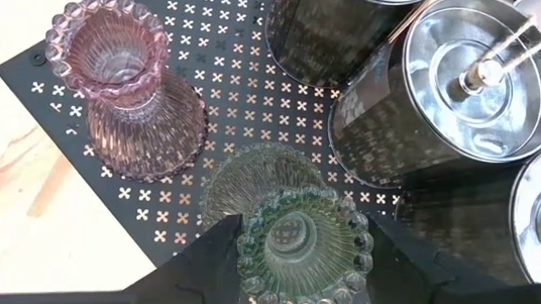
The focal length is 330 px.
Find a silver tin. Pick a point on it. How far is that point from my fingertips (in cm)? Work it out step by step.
Where the fingertips would meet: at (300, 225), depth ~ 10.9 cm
Silver tin: at (409, 126), depth ~ 14.0 cm
Forward = object depth - fingertip depth = 14.0 - 10.9 = 3.1 cm
Right of the fingertips ~ 5.0 cm
Down from the fingertips ~ -3.7 cm
Straight-line distance = sqrt(forward**2 + right**2 + down**2) = sqrt(3.1**2 + 5.0**2 + (-3.7)**2) = 6.9 cm
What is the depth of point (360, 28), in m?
0.157
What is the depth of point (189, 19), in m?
0.215
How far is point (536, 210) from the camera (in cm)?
13.4
